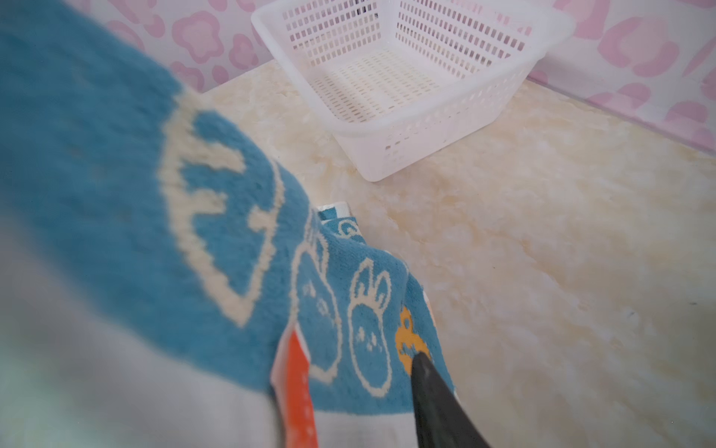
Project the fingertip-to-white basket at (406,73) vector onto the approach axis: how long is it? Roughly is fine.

404 mm.

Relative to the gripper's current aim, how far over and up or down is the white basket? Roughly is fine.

Go 88 mm to the right and 108 mm up.

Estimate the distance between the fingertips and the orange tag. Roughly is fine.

About 33 mm.

